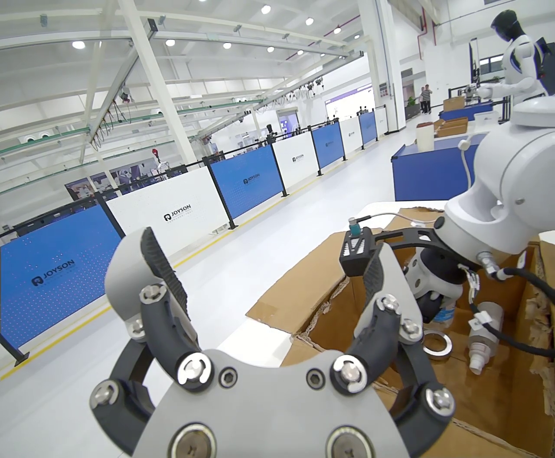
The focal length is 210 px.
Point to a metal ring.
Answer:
[436, 346]

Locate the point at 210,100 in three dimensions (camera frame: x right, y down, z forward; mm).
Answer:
(-2127, -4822, 7351)

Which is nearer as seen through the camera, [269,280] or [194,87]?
[269,280]

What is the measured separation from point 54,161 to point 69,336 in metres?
7.665

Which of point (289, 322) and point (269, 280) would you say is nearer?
point (289, 322)

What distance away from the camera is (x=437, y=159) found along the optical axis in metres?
0.992

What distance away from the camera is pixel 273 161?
3.644 m

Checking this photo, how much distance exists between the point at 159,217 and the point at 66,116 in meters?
5.716

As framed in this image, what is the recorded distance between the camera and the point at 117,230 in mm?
2389

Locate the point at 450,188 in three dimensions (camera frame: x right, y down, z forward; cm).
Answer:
(91.9, -23.4, 101.3)

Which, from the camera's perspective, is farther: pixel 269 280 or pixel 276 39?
pixel 276 39

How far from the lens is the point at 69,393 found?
1306mm

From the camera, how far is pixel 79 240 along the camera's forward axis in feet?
7.063

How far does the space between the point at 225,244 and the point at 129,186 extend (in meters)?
1.392

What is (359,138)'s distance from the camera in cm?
621.2

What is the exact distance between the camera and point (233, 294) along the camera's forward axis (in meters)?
1.817

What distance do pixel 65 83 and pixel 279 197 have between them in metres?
6.428

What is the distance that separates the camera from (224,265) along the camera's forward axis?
2.352 m
